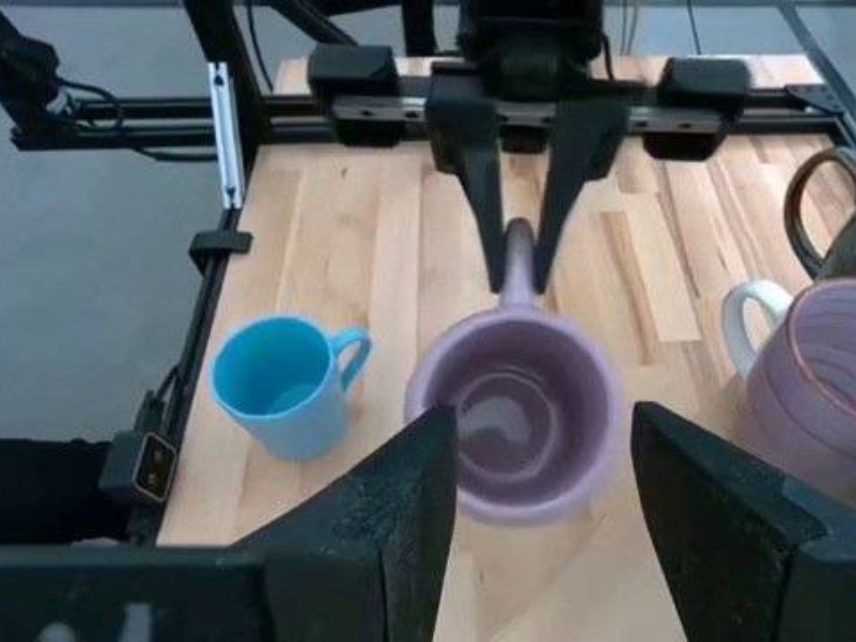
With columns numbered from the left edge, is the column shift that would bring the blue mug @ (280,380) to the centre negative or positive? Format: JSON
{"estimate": "positive"}
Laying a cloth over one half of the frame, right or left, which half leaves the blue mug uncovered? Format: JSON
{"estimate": "right"}
